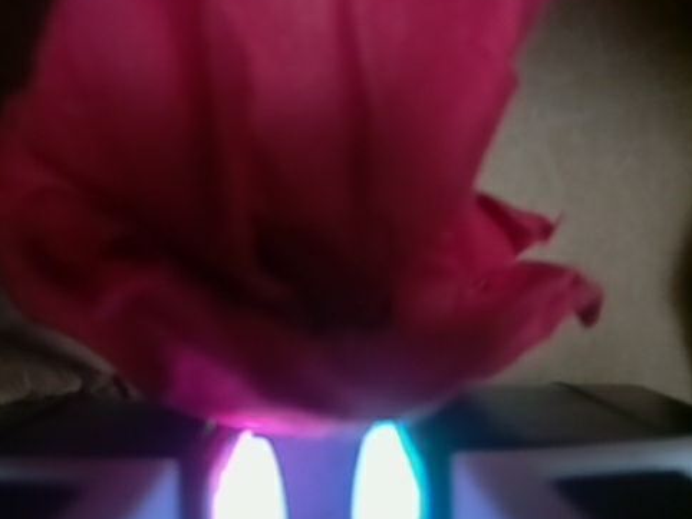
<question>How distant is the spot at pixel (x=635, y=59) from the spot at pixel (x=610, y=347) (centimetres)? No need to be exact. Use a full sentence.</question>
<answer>The actual distance between the spot at pixel (x=610, y=347) and the spot at pixel (x=635, y=59) is close to 5 centimetres.</answer>
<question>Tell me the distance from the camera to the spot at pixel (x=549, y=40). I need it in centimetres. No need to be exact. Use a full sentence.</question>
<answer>Relative to the camera, the spot at pixel (x=549, y=40) sits at a depth of 8 centimetres.</answer>
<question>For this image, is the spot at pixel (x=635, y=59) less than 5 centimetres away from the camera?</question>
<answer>No.</answer>
